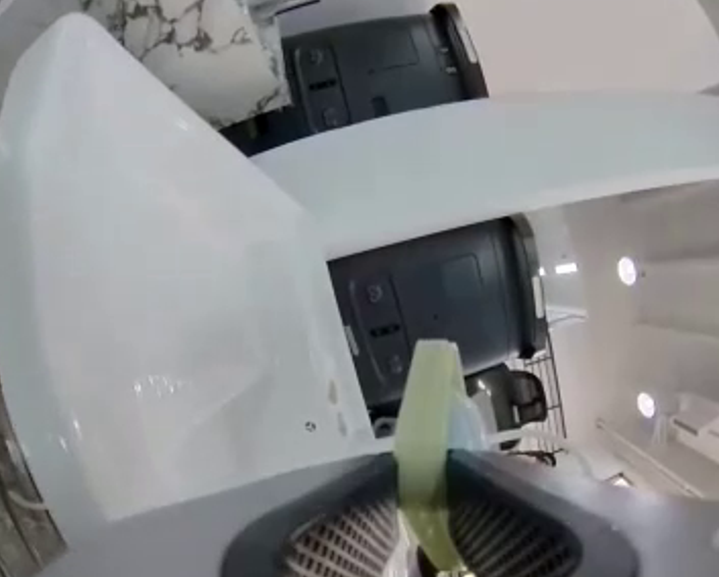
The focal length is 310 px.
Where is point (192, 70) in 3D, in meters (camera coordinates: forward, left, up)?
(0.415, 0.271, 0.340)

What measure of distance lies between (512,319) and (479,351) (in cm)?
14.1

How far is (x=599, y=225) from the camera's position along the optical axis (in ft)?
15.491

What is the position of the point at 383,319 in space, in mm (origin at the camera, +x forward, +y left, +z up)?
(858, -68, -86)

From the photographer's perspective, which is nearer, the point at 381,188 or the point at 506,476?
the point at 506,476

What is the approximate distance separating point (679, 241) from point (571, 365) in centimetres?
302.3

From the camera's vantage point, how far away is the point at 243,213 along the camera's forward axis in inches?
14.20

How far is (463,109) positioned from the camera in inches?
20.68

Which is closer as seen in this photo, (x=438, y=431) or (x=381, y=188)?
(x=438, y=431)

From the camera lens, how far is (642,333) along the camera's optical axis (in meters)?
4.262

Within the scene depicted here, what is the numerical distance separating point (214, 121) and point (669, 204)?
6.282 meters

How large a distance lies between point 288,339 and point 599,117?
2.423 ft

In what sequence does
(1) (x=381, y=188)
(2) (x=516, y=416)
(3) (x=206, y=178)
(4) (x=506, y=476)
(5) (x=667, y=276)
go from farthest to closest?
1. (5) (x=667, y=276)
2. (2) (x=516, y=416)
3. (1) (x=381, y=188)
4. (3) (x=206, y=178)
5. (4) (x=506, y=476)

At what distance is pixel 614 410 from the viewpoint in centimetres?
462.6

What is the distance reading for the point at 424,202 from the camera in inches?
21.25

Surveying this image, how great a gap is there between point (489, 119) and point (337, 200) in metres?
0.332

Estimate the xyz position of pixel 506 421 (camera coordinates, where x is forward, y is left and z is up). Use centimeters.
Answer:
(119.5, -64.2, -59.5)

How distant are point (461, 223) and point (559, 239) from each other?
5772 millimetres

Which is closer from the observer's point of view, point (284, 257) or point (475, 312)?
point (284, 257)

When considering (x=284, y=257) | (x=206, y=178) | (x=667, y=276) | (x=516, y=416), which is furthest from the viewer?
(x=667, y=276)

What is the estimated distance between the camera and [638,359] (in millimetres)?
4242

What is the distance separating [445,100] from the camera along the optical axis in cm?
84.7

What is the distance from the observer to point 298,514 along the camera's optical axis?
0.065m
